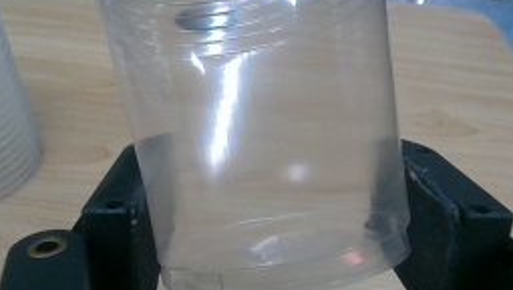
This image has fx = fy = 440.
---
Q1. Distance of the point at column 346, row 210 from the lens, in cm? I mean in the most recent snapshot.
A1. The camera is 7.6 cm from the point at column 346, row 210.

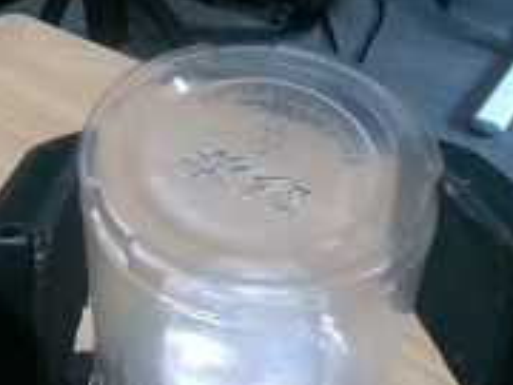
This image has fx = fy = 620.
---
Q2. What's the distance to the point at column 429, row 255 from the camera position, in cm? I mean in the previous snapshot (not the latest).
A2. About 8.2 cm from the camera.

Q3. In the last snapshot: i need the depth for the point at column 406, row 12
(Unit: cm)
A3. The depth is 181.6 cm.

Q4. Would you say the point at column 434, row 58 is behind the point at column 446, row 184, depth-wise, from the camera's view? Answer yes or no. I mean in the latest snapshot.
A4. Yes

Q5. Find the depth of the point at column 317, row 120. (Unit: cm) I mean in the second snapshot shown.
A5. Its depth is about 9.6 cm.

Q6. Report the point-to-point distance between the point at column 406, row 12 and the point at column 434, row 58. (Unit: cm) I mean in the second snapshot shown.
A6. ~23.8 cm

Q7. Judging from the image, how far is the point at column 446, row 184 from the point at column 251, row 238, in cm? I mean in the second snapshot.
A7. That's roughly 3.0 cm.

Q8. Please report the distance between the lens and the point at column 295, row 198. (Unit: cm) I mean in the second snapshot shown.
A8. Depth: 8.8 cm.

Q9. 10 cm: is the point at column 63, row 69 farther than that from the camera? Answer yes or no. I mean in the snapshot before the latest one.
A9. Yes

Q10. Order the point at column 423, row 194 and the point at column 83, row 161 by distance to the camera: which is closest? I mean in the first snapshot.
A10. The point at column 423, row 194 is in front.

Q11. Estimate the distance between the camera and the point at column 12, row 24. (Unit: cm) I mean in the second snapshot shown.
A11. That's 57.7 cm.

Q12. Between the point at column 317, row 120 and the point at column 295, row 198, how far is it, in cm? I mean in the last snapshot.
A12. Looks like 1.5 cm.

